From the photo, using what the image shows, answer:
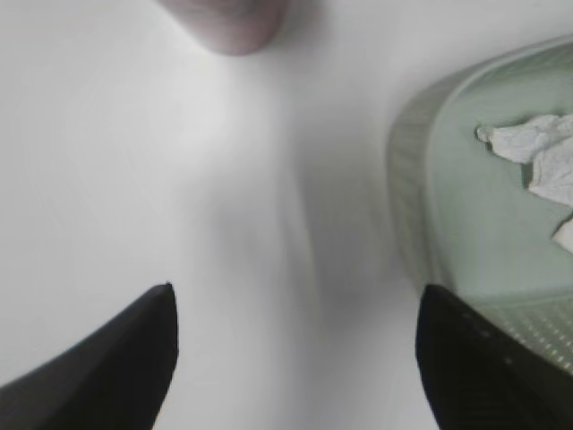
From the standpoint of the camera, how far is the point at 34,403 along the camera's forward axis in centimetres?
6.7

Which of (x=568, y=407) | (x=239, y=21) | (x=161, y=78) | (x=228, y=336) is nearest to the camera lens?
(x=568, y=407)

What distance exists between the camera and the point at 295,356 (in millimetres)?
275

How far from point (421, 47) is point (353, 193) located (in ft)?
0.285

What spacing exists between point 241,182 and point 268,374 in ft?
0.405

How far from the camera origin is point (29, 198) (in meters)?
0.229

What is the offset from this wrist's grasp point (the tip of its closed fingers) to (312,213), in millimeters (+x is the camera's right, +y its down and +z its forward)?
(13, -24, 133)

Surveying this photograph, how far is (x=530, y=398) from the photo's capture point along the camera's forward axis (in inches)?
2.73

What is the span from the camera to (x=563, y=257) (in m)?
0.270

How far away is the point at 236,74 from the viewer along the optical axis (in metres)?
0.229

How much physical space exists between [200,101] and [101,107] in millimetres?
49

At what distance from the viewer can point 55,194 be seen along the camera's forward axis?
0.230 meters

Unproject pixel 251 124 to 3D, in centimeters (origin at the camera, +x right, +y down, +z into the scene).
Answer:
(-1.9, -4.0, 23.6)

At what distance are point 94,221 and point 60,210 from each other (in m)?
0.018

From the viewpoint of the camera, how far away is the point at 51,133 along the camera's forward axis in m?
0.223

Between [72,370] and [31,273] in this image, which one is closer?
[72,370]

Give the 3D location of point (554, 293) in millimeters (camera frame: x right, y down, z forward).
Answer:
(165, 57, 274)

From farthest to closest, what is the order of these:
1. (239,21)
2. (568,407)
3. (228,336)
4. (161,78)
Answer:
(228,336) > (161,78) > (239,21) > (568,407)

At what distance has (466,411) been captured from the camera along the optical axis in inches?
3.59

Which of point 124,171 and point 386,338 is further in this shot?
point 386,338

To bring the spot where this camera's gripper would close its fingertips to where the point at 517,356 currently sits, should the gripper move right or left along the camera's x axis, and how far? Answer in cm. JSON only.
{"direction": "right", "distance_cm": 4.1}

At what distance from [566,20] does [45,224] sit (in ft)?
0.994

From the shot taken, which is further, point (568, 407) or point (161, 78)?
point (161, 78)

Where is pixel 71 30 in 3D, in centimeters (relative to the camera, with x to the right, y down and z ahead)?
(-10.3, -8.2, 21.3)

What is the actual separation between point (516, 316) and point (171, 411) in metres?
0.215

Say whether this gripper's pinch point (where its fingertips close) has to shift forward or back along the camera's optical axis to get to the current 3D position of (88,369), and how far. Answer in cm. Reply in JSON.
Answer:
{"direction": "back", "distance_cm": 4.3}

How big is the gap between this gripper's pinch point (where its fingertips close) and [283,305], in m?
0.148
